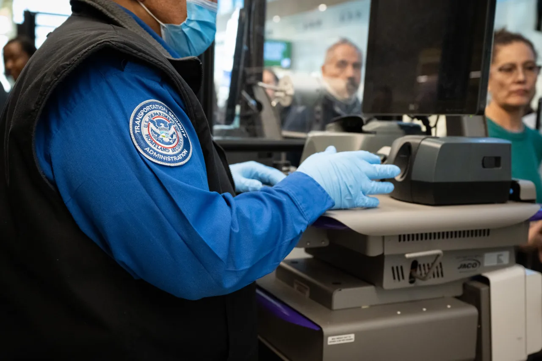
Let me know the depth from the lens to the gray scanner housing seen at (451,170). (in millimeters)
1259 mm
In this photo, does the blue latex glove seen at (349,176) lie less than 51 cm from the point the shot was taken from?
no
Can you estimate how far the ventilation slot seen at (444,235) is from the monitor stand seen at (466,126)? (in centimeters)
29.1 cm
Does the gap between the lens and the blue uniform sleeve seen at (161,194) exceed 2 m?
no
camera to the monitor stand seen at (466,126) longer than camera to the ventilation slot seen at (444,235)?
yes
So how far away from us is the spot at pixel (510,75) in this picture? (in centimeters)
211.2 cm
